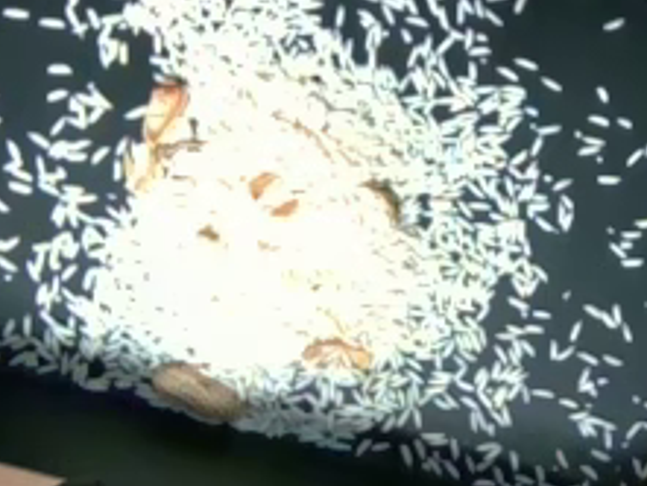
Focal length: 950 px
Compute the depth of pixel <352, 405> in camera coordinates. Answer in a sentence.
Its depth is about 30 centimeters.
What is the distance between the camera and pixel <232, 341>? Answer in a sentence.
The camera is 30 centimeters from pixel <232, 341>.
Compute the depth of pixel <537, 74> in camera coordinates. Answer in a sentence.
It's 27 centimeters away.
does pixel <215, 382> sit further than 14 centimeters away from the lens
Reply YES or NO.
YES
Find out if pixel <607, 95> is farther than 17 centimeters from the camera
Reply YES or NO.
YES
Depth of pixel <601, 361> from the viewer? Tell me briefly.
Roughly 28 centimeters from the viewpoint.
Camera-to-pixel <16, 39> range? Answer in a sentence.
The camera is 30 centimeters from pixel <16, 39>.
